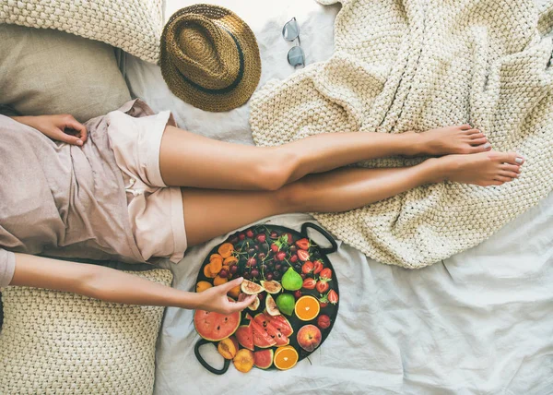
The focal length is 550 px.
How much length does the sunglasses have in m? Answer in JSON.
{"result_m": 0.13}
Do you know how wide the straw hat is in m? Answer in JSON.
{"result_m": 0.27}
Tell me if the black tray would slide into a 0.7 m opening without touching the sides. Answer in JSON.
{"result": true}
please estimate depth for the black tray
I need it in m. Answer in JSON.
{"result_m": 1.44}
